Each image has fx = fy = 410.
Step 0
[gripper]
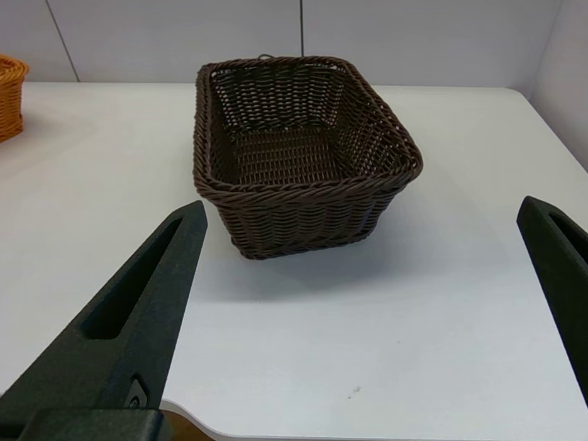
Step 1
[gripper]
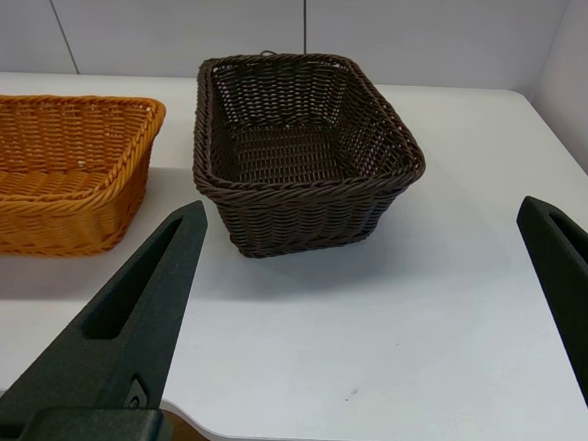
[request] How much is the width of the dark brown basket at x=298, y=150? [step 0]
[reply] Roughly 20.0 centimeters.
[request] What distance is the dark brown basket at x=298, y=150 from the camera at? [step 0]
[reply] It's about 53.7 centimeters away.
